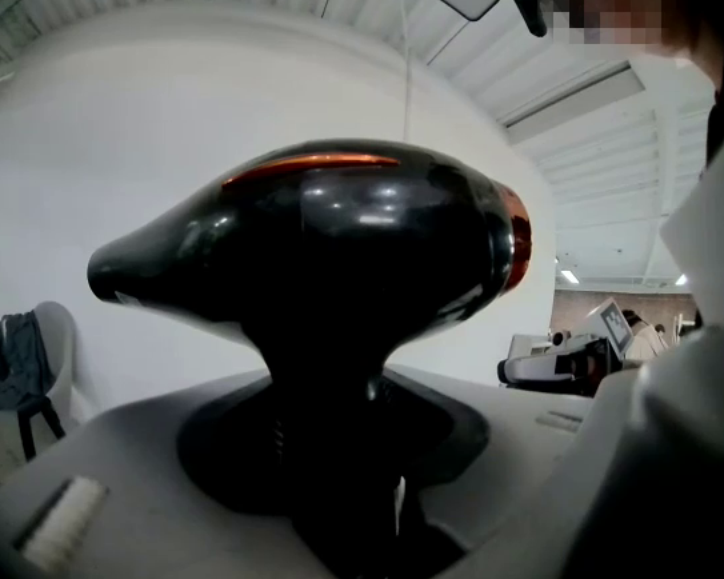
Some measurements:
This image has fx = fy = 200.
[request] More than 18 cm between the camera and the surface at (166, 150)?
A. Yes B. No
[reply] A.
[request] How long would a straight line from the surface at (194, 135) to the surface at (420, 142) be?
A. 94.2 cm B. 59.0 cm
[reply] A.
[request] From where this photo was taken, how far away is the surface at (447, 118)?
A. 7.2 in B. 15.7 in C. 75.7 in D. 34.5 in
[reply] D.
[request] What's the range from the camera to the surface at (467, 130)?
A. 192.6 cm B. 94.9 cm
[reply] B.
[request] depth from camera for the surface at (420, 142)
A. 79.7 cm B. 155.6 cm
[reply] A.
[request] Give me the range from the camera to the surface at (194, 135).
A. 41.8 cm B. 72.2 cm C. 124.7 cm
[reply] A.
